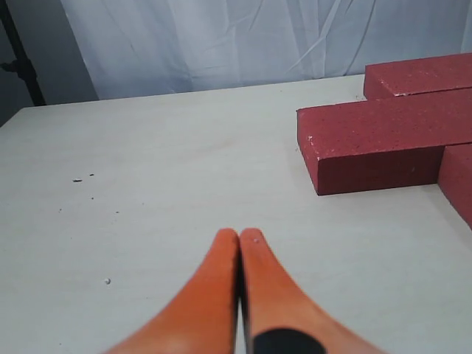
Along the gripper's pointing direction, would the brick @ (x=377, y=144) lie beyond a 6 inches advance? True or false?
true
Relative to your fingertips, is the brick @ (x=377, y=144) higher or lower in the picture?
higher
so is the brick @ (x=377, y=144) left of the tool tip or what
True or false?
false
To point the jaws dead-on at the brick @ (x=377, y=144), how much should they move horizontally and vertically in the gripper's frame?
5.8 inches to the right, then 1.8 inches down
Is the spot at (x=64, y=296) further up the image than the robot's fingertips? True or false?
false
